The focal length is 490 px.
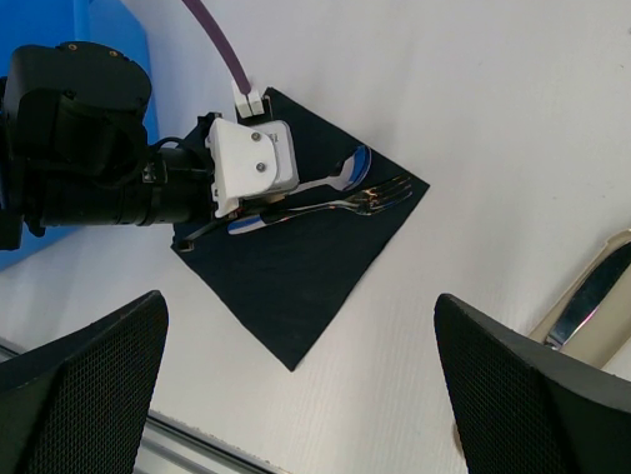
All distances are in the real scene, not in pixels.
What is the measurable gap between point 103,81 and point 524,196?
0.966 feet

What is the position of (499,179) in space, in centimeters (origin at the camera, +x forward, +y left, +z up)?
(37.6, -14.1, 4.4)

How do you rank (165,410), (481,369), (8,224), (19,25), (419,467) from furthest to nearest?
(19,25) > (165,410) > (419,467) > (8,224) > (481,369)

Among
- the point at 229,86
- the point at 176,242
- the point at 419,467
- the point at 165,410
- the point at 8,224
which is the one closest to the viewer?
the point at 8,224

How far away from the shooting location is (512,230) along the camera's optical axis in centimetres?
36.4

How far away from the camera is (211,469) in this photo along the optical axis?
1.437ft

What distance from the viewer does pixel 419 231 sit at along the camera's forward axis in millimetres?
397

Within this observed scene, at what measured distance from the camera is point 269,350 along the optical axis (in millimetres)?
436

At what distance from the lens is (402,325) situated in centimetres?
38.6

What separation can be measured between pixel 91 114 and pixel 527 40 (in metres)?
0.33

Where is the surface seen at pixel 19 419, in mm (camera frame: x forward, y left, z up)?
(73, 45, -28)

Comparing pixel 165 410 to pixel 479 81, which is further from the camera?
pixel 165 410

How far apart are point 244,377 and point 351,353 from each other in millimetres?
109

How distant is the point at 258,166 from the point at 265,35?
283 millimetres

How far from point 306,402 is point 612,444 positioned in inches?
14.45

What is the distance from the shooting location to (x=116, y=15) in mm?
553

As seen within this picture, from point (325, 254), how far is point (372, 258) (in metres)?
0.04

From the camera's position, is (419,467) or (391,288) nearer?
(419,467)

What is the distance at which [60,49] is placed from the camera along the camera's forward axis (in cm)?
26.4

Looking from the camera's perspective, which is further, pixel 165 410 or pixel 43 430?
pixel 165 410

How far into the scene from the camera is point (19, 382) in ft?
0.26

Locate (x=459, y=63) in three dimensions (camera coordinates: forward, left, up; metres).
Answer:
(0.414, -0.121, 0.146)

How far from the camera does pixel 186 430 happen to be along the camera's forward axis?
46.1 cm
